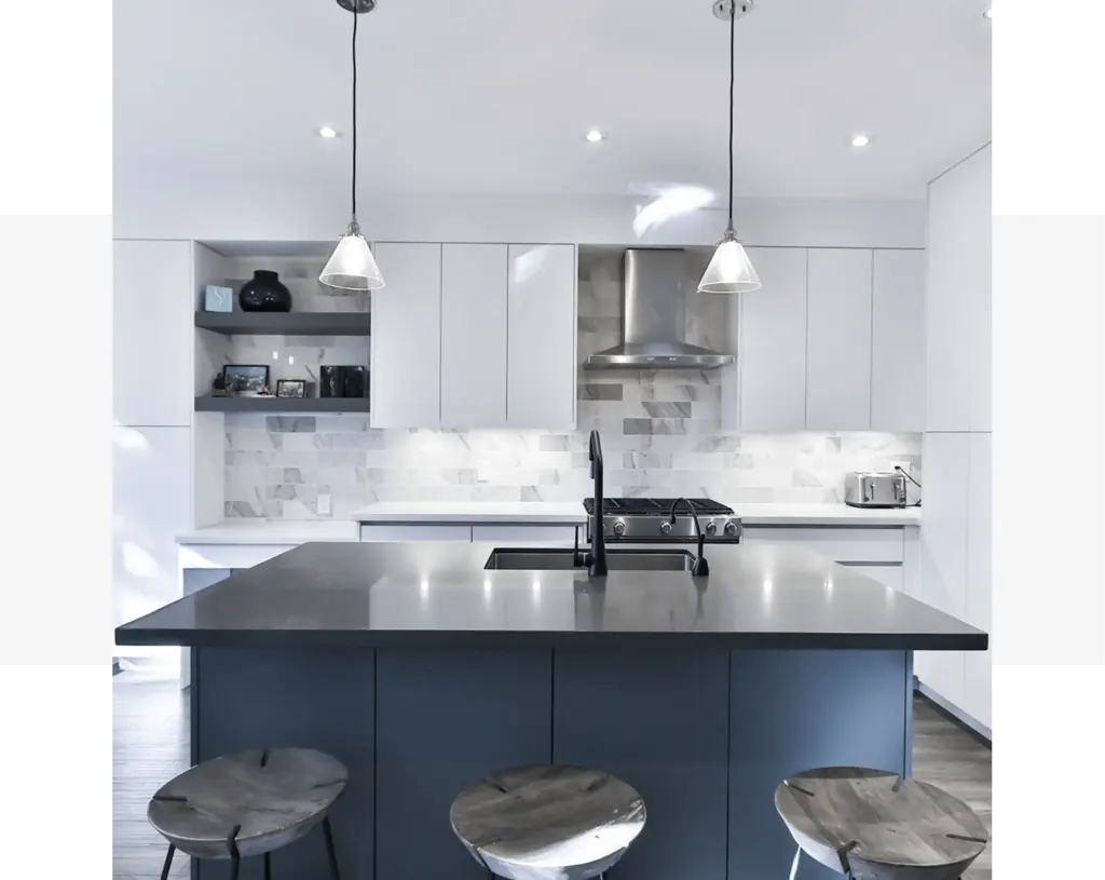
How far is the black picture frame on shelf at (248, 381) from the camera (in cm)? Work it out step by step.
Opposite edges: (221, 378), (270, 379)
Actual size ≈ 29.4 cm
Size in pixels = √((270 − 221)² + (379 − 378)²) = 49 px
Focal length ≈ 700 px
Depth = focal length × actual size ÷ size in pixels = 700 × 29.4 ÷ 49 = 420.0 cm
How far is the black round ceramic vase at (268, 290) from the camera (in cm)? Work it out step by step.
Opposite edges: (238, 296), (291, 296)
Actual size ≈ 30.8 cm
Size in pixels = 291 − 238 = 53 px
Depth = focal length × actual size ÷ size in pixels = 700 × 30.8 ÷ 53 = 406.8 cm
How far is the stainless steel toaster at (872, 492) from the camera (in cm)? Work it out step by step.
Opposite edges: (844, 489), (907, 489)
Actual size ≈ 37.4 cm
Size in pixels = 907 − 844 = 63 px
Depth = focal length × actual size ÷ size in pixels = 700 × 37.4 ÷ 63 = 415.6 cm
